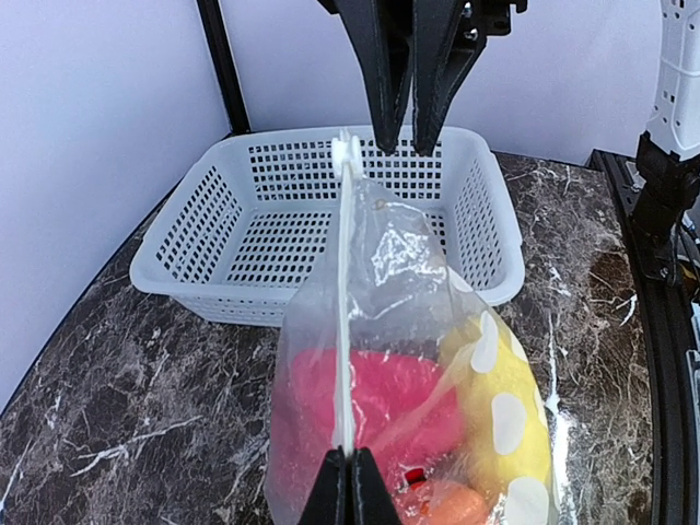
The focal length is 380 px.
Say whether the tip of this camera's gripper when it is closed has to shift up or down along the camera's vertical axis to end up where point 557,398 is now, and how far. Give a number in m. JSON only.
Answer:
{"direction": "down", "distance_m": 0.068}

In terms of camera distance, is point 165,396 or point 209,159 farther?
point 209,159

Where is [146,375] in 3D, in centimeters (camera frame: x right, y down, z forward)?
(-21.0, 12.0, 35.5)

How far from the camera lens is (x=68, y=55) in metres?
0.371

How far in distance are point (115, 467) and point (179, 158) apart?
53.8 cm

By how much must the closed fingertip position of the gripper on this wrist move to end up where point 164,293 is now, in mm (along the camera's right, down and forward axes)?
(-151, -29, 200)

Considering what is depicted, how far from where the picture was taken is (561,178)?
0.504 m

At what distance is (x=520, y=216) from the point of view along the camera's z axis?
45.6 cm

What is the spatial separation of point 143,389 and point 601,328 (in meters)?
0.487

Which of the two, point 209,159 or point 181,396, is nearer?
point 181,396

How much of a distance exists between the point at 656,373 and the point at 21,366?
2.538 ft

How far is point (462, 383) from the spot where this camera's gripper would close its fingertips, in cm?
8.8

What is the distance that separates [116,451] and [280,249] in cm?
29.8

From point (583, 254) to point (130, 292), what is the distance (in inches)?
22.94

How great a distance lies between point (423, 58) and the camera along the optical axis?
0.122m

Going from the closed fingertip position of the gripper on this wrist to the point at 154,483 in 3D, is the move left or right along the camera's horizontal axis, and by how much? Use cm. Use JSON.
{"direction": "left", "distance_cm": 17.3}

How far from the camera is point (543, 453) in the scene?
0.139 meters

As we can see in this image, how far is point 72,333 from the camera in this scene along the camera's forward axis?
1.333ft

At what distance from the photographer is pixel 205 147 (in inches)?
27.70

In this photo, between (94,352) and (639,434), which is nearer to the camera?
(639,434)

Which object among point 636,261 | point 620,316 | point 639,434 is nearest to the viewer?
point 639,434

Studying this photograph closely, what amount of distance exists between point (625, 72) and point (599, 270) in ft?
1.227

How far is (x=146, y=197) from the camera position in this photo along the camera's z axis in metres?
0.578

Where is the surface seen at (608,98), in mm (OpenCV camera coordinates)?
(462, -285, 490)

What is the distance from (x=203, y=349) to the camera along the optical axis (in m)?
0.373

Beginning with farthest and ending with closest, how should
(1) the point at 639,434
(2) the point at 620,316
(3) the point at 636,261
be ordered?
1. (3) the point at 636,261
2. (2) the point at 620,316
3. (1) the point at 639,434

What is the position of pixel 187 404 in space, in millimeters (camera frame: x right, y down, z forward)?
(-150, 137, 330)
